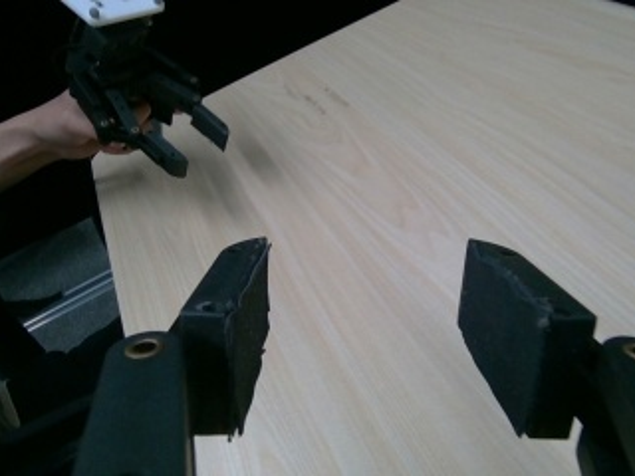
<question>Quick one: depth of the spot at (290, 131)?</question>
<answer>18.5 in</answer>
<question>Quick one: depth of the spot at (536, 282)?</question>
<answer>3.1 in</answer>
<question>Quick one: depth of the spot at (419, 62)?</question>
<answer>19.3 in</answer>
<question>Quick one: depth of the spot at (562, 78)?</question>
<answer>16.2 in</answer>
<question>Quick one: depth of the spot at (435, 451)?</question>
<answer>9.4 in</answer>
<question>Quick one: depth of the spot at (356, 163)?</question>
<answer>16.2 in</answer>
